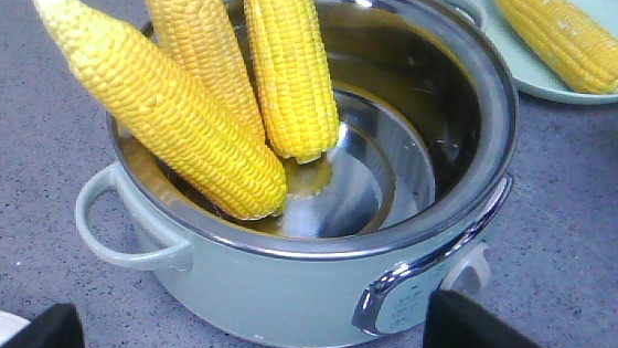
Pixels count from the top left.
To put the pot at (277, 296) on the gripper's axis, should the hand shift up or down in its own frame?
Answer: It's down.
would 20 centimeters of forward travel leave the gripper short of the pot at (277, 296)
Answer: No.
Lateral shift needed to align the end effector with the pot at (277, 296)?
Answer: Best guess: 15 millimeters right.
